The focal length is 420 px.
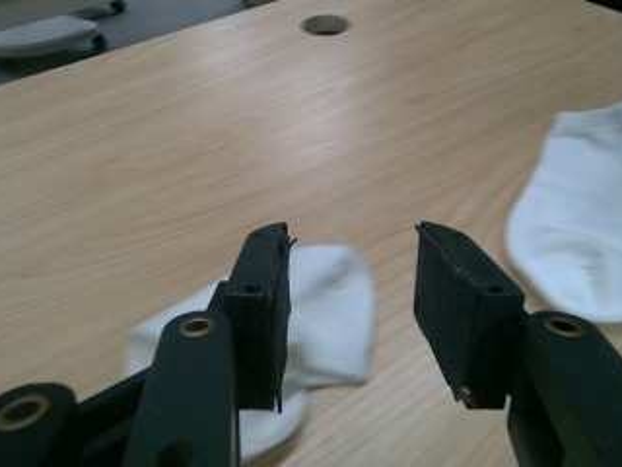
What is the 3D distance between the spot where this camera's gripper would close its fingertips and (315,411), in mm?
98

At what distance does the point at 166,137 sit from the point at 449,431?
261mm

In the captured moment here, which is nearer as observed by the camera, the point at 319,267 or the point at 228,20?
the point at 319,267

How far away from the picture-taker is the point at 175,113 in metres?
0.327

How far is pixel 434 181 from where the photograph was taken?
0.269 m

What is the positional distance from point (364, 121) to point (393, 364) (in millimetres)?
186

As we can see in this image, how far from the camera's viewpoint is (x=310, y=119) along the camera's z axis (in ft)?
1.035

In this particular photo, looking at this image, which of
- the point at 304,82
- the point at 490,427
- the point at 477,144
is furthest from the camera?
the point at 304,82

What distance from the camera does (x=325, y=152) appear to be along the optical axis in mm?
290

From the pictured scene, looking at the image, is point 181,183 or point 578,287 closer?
point 578,287

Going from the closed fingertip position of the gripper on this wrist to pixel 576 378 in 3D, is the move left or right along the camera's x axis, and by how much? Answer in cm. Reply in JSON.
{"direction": "right", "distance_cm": 2.5}

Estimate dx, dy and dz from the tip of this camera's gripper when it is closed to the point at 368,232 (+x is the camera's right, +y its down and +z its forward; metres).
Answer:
(0.023, -0.007, 0.131)

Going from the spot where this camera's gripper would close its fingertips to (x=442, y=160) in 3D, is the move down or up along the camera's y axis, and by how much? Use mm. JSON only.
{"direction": "up", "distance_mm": 55}

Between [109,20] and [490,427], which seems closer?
[490,427]

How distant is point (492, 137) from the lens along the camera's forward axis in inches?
11.65

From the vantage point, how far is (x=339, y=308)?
8.13 inches

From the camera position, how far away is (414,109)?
0.320m

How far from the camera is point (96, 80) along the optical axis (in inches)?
14.32

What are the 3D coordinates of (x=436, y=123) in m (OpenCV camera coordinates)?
(0.092, -0.080, 0.308)

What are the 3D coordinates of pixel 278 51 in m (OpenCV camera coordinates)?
(-0.030, -0.168, 0.387)

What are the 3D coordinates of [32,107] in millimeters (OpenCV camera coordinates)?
(-229, -103, 340)

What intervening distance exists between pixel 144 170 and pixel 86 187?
0.127 ft

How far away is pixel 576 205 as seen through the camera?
0.246 m

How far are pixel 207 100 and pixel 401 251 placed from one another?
20.7 cm

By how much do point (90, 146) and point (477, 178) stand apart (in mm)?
271

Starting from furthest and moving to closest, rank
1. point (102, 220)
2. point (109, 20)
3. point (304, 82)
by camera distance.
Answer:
point (109, 20)
point (304, 82)
point (102, 220)

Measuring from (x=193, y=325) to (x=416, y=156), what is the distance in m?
0.244
